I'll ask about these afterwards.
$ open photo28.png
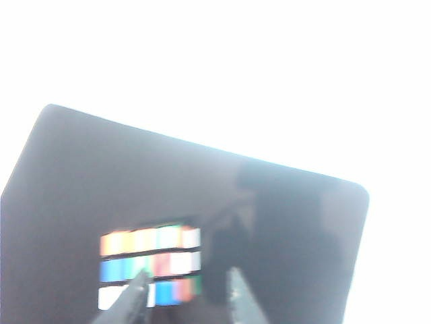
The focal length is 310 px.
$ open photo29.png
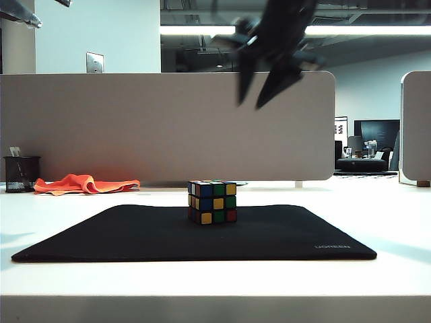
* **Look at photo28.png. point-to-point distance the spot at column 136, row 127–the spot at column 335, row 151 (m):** 0.197
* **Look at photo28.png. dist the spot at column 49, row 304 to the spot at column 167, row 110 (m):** 0.252
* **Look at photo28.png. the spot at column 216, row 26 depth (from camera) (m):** 0.327
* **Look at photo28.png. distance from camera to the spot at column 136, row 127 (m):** 0.314
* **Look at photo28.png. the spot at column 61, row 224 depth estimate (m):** 0.300
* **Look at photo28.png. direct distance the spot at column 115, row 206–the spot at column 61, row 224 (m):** 0.057
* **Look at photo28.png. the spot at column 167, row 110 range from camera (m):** 0.314
